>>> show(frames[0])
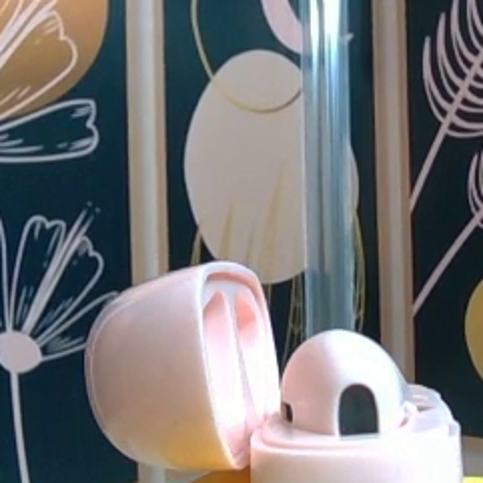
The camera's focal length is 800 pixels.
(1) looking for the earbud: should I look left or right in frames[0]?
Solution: right
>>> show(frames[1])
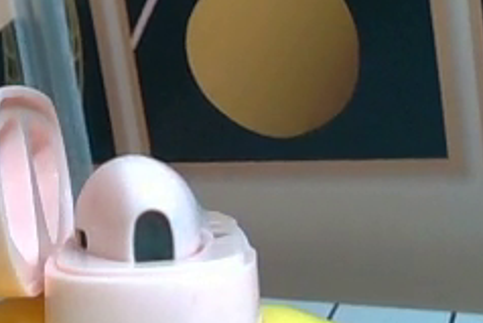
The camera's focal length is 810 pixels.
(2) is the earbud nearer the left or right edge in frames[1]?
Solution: left
